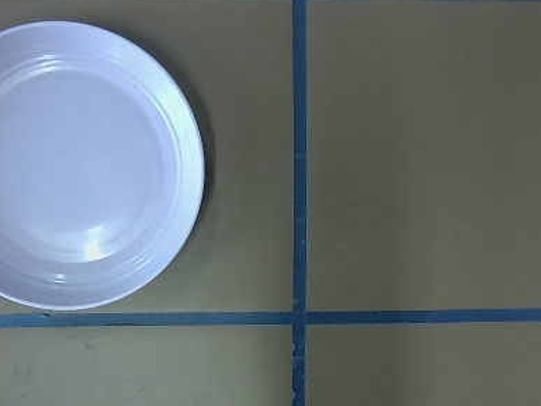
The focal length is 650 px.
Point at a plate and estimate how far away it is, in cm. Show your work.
Location: (61, 165)
Opposite edges: (31, 23), (88, 308)
Span in pixels = sqrt((88 - 31)^2 + (308 - 23)^2) = 291 px
Actual span ≈ 20.0 cm
Depth = focal length * actual span / span in pixels = 650 * 20.0 / 291 = 44.7 cm
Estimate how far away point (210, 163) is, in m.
0.479
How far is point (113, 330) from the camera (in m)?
0.489
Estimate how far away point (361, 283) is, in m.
0.491
